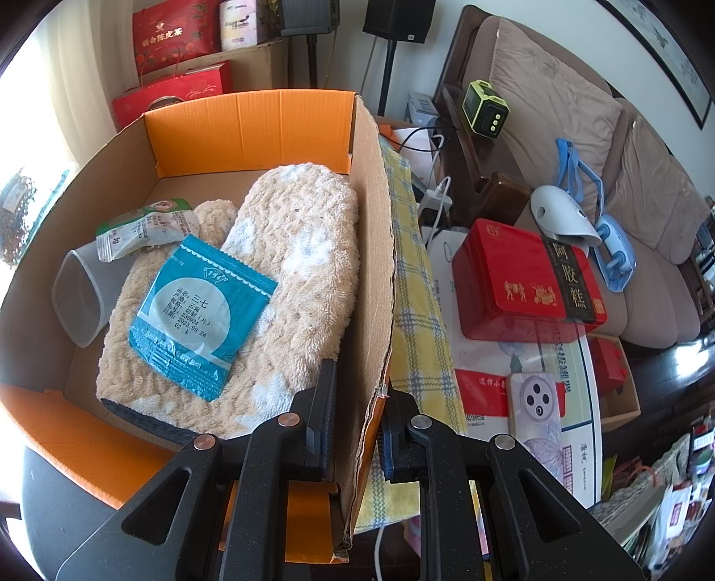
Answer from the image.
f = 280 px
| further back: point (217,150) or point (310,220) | Point (217,150) |
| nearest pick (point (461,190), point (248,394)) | Point (248,394) |
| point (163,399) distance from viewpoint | 10.5 cm |
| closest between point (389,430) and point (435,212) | Point (389,430) |
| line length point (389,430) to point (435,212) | 44.3 cm |
